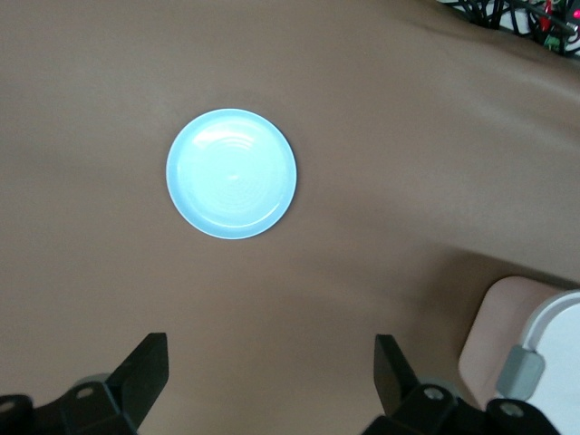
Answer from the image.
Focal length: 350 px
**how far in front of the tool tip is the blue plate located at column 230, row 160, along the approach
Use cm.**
35.8 cm

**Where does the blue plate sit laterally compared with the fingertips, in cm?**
left by 8.1 cm

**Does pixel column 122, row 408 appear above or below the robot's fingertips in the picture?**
below

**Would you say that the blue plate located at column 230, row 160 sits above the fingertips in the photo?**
yes

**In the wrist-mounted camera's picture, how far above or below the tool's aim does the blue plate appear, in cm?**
up by 11.9 cm

